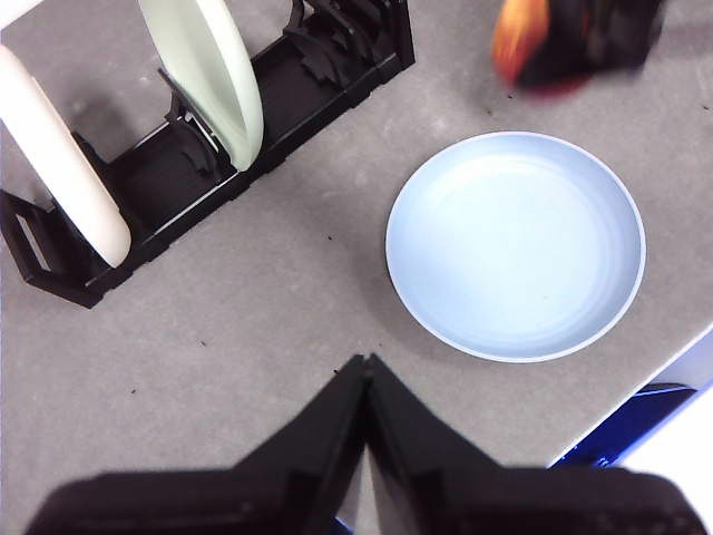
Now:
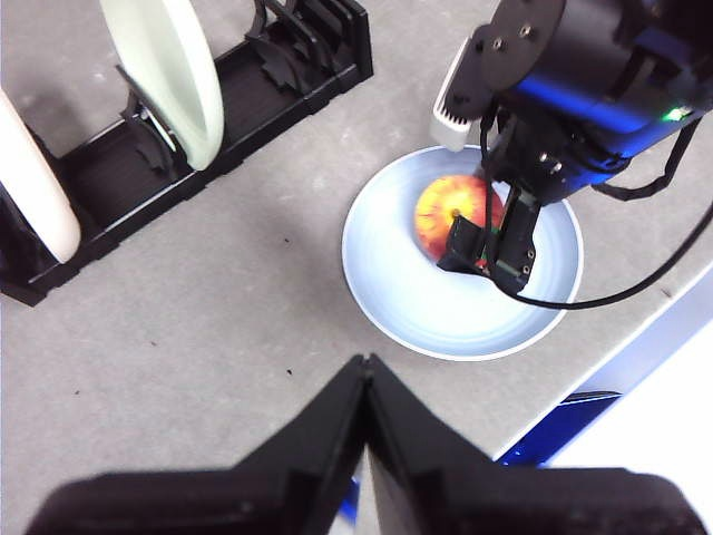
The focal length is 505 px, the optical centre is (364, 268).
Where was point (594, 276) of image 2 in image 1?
[658, 270]
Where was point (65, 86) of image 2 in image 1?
[113, 91]
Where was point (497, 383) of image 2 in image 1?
[552, 385]
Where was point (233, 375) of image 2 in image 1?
[280, 375]
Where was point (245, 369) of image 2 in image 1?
[292, 369]
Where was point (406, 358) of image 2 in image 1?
[454, 358]
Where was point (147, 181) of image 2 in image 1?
[193, 182]
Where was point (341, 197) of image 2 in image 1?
[384, 192]
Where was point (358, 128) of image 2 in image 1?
[400, 120]
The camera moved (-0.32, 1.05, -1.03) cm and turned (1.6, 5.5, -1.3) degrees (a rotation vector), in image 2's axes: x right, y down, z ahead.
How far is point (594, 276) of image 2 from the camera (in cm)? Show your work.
Match in image 1: (658, 270)
Lens distortion: small
Corrected for the turn = (658, 270) rotated by (-1.6, -5.5, 1.3) degrees = (596, 289)
Shift in y = 289 - 276 = 13 px
Pixels from centre = 289 - 268 = 21 px
Depth = (focal length * move down - pixels from centre * move ahead) / shift = (505 * 1.05 - 21 * (-1.03)) / 13 = (530.25 - (-21.63)) / 13 = 551.88 / 13 = 42.5 cm
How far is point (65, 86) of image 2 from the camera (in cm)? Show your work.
Match in image 1: (113, 91)
Lens distortion: small
Corrected for the turn = (113, 91) rotated by (-1.6, -5.5, 1.3) degrees = (56, 91)
Shift in x = 56 - 65 = -9 px, too small to triangulate
Estimated depth: about 56.8 cm
